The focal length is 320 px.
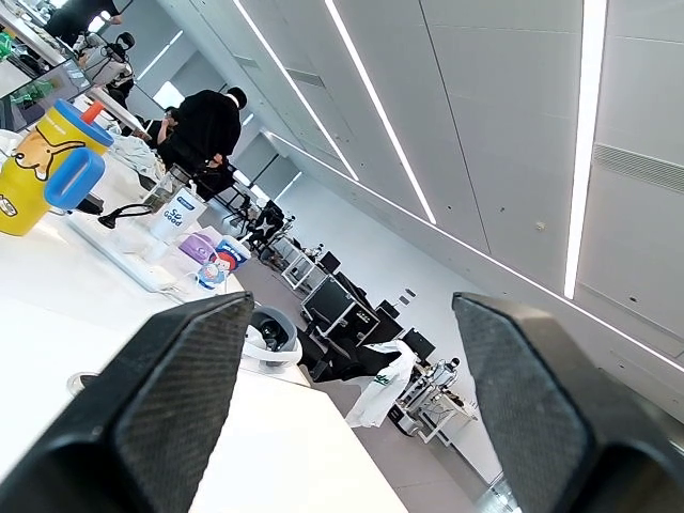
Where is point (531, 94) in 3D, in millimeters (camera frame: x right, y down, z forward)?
(1225, -1247, 2179)

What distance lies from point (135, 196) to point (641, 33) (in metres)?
2.339

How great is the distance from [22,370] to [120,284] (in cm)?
30.7

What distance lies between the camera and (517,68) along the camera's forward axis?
210.9cm

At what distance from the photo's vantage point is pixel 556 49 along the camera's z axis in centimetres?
184.4

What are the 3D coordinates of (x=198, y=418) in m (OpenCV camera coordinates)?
(-0.032, 0.029, 0.069)

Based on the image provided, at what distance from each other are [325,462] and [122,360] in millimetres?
656

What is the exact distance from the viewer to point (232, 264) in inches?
36.23

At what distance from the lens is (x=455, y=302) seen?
93 millimetres

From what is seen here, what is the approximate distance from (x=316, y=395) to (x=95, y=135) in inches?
27.96

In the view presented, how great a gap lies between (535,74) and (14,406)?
106.44 inches

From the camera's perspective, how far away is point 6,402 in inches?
11.28

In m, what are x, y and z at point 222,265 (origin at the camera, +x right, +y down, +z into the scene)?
(-0.355, -0.041, 0.909)

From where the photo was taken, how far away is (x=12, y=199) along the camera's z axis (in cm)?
46.1

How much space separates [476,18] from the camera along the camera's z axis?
2.032 metres

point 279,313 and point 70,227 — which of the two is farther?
point 279,313

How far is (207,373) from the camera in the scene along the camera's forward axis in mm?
72

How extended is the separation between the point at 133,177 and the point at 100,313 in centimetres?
108.0

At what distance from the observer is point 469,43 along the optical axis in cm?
219.8

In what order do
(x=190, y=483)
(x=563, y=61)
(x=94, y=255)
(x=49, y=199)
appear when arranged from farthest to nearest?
(x=563, y=61) > (x=94, y=255) > (x=49, y=199) > (x=190, y=483)

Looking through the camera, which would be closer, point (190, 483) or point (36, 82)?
point (190, 483)

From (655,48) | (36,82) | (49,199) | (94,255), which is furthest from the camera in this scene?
(655,48)

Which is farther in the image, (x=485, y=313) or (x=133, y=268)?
(x=133, y=268)
